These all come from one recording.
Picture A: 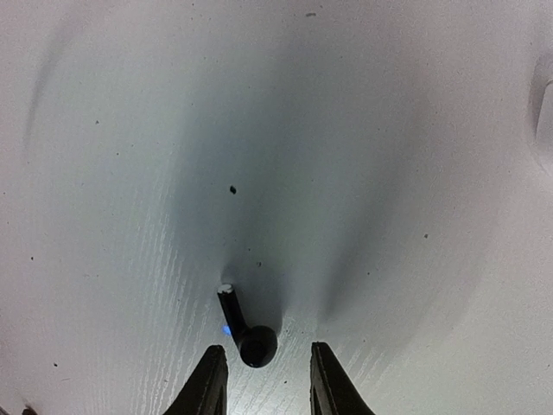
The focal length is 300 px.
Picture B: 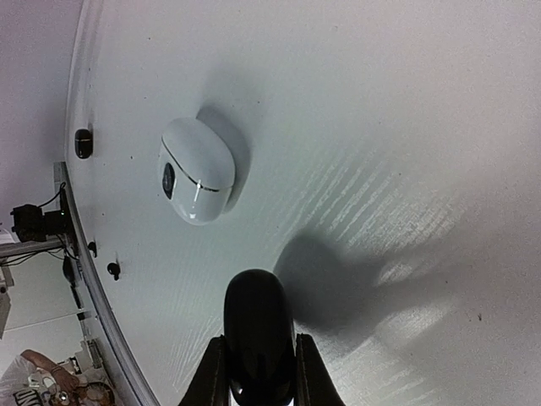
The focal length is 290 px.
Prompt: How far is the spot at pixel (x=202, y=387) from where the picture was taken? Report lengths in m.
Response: 0.064m.

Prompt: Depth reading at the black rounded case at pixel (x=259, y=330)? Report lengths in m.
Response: 0.083m.

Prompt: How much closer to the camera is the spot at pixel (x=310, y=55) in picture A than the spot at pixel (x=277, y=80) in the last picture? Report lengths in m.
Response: 0.031m.

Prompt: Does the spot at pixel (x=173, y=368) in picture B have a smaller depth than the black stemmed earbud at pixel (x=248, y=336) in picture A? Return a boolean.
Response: False

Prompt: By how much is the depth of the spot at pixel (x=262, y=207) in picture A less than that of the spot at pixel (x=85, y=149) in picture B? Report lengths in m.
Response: 0.273m.

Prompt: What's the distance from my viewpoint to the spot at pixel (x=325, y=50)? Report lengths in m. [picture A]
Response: 0.079m.

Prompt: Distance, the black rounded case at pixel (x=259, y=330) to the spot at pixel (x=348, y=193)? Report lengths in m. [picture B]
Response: 0.053m.

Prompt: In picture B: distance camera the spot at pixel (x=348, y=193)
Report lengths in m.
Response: 0.096m.

